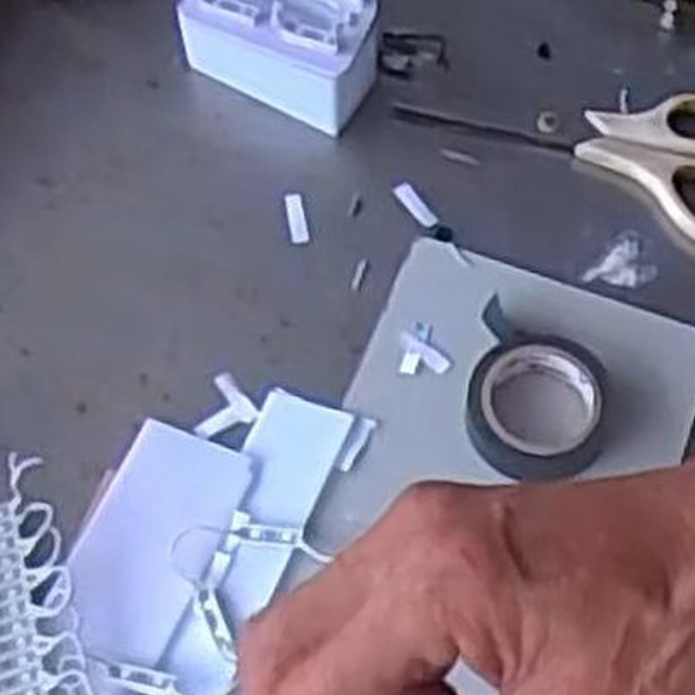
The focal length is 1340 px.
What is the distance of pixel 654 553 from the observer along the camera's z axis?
304 millimetres

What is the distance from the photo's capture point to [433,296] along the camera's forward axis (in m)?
0.579

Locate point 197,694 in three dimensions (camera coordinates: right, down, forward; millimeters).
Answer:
(-54, 127, 495)

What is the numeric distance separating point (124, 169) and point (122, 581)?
0.198m

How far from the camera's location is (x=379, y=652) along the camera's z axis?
0.969 feet

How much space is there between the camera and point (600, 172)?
60.8cm

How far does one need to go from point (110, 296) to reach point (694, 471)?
0.324 m

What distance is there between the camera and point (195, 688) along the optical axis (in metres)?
0.497

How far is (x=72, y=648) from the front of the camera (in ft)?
1.658

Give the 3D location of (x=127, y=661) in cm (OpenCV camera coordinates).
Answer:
(-8.1, 11.6, 50.3)

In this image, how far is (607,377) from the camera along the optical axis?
0.546m

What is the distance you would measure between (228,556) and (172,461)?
0.048m

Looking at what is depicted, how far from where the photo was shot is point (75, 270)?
0.589m

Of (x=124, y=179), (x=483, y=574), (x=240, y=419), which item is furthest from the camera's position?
(x=124, y=179)

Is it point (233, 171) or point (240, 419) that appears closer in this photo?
point (240, 419)

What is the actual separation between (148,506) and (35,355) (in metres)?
0.091

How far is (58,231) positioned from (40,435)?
9.3cm

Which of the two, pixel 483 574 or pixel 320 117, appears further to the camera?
pixel 320 117

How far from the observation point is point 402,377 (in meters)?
0.560

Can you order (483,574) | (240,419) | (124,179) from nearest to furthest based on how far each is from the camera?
(483,574) → (240,419) → (124,179)

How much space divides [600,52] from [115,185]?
0.239 metres

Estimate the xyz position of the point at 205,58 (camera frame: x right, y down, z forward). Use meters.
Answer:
(-0.066, -0.135, 0.630)

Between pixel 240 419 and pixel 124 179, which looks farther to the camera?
pixel 124 179
